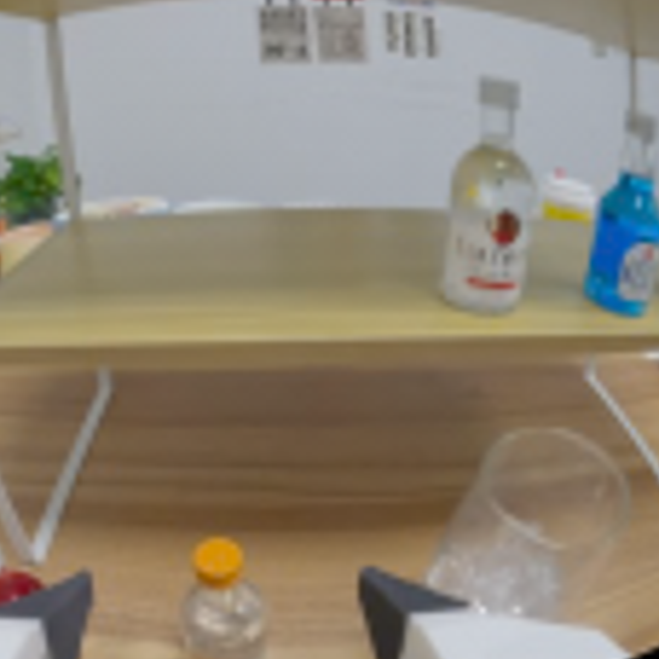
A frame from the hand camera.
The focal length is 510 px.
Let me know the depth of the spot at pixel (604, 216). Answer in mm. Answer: 218 millimeters.
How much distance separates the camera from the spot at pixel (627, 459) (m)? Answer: 0.365 meters.
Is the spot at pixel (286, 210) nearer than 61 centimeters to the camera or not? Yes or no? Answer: Yes.
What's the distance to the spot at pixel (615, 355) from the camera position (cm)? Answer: 52.0 centimeters.
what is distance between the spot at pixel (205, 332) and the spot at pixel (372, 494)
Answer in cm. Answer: 19.7 centimeters.
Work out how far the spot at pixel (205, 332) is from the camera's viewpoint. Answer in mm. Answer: 191 millimeters.
